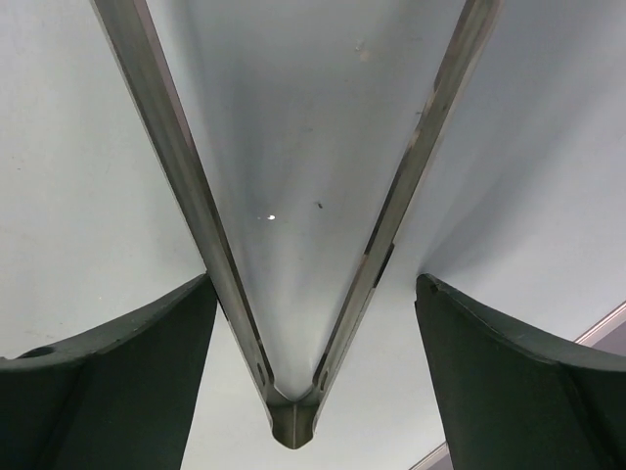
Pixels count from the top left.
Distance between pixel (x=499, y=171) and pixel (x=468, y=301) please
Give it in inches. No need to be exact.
About 2 in.
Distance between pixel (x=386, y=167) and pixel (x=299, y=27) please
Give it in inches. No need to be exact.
About 2 in.
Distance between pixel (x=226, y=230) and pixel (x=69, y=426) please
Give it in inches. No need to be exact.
About 3 in.
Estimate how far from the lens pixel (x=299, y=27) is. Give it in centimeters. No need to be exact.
About 10 cm.
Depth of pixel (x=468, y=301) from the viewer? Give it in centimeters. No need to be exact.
About 11 cm.
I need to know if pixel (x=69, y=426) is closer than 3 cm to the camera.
No.
